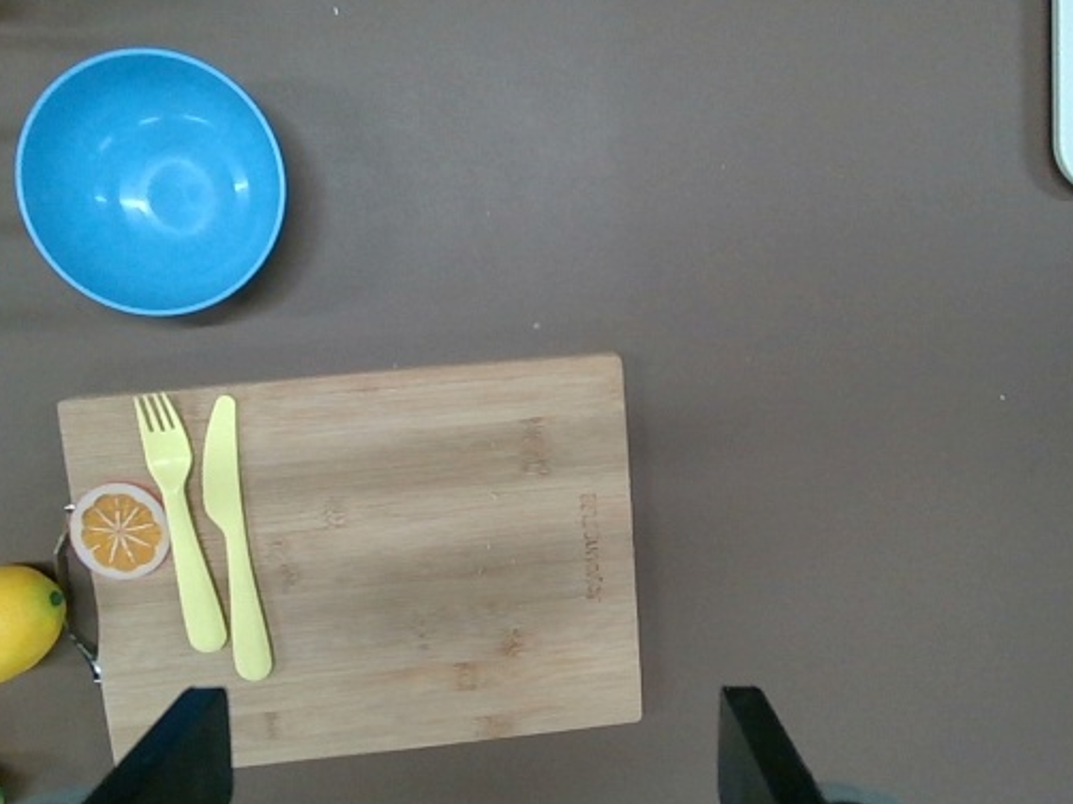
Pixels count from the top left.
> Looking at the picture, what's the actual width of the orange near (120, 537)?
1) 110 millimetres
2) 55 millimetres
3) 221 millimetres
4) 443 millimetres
2) 55 millimetres
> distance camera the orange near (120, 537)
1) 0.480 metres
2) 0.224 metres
1) 0.480 metres
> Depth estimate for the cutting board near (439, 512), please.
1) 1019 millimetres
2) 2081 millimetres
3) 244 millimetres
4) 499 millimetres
4) 499 millimetres
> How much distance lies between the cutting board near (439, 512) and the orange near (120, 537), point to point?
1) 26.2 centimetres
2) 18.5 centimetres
2) 18.5 centimetres
